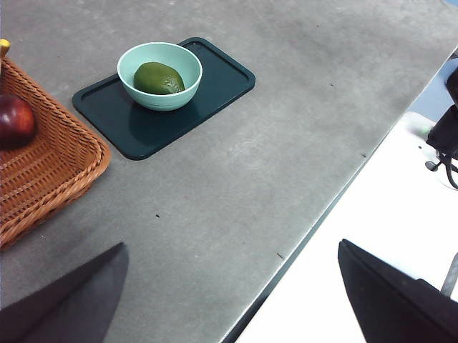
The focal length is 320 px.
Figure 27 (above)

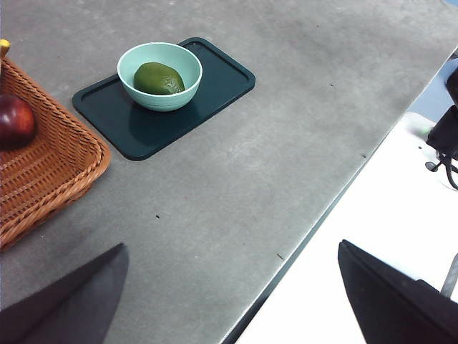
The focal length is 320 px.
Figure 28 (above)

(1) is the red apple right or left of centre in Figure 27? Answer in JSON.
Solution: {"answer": "left"}
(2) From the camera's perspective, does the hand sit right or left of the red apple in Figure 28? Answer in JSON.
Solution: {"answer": "right"}
